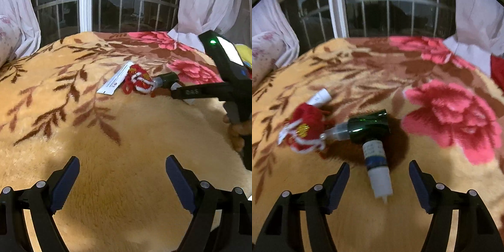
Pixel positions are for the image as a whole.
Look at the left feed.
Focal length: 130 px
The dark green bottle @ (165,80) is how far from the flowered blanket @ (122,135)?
17.6 cm

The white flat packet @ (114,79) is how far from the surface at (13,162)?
23.4 cm

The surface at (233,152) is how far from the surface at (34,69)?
51.6 cm

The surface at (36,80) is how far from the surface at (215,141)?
38.9 cm

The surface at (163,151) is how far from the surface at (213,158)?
7.1 cm

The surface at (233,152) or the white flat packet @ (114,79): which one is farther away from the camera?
the white flat packet @ (114,79)

